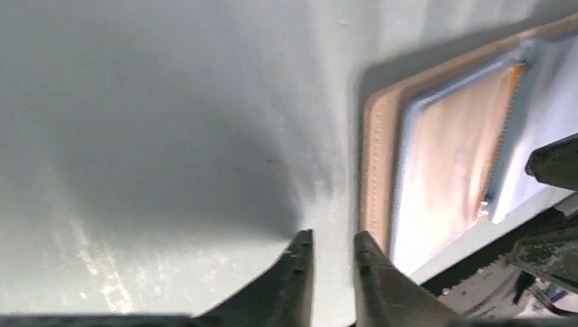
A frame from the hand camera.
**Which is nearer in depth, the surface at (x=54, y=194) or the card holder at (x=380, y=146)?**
The surface at (x=54, y=194).

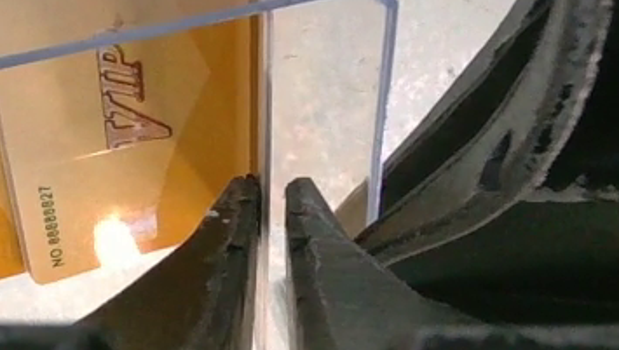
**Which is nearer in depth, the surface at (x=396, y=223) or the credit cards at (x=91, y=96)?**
The surface at (x=396, y=223).

